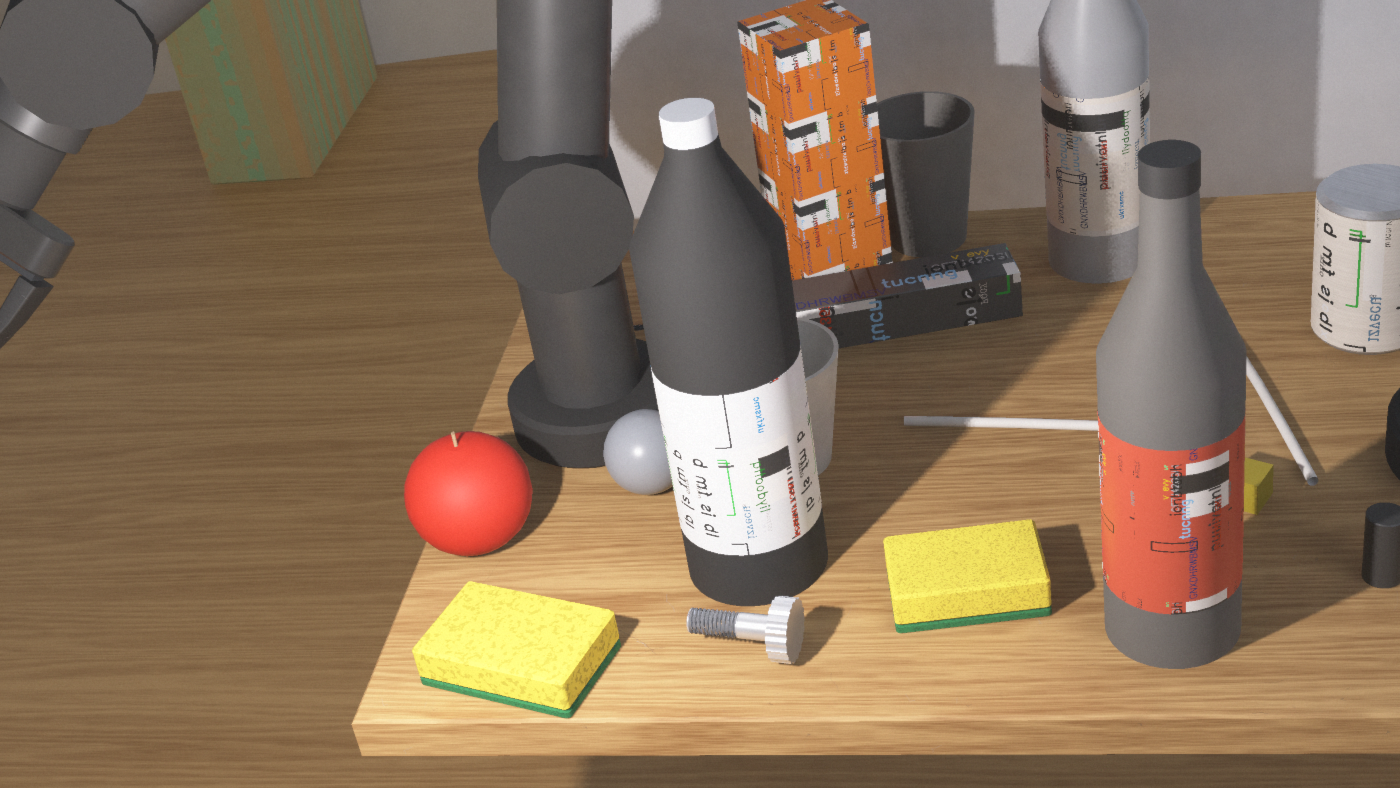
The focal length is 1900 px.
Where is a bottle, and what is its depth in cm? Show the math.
Pixel: (1171, 436)
Opposite edges: (1098, 404), (1245, 404)
Apparent size = 1245 - 1098 = 147 px
Actual size ~ 7.4 cm
Depth = focal length * actual size / apparent size = 1900 * 7.4 / 147 = 95.6 cm
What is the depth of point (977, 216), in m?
1.51
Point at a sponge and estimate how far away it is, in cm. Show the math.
Pixel: (967, 576)
Opposite edges: (889, 585), (1046, 566)
Apparent size = sqrt((1046 - 889)**2 + (585 - 566)**2) = 158 px
Actual size ~ 9.1 cm
Depth = focal length * actual size / apparent size = 1900 * 9.1 / 158 = 109.4 cm
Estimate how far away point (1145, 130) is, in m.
1.35
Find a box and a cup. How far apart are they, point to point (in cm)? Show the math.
Box: at (913, 295), depth ~ 136.1 cm
Cup: at (926, 170), depth ~ 141.9 cm
Offset across the image ~ 9.8 cm
Depth offset = 141.9 - 136.1 = 5.8 cm
Total distance = sqrt(offset across the image**2 + depth offset**2) = sqrt(9.8**2 + 5.8**2) = 11.4 cm
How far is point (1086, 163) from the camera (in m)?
1.35
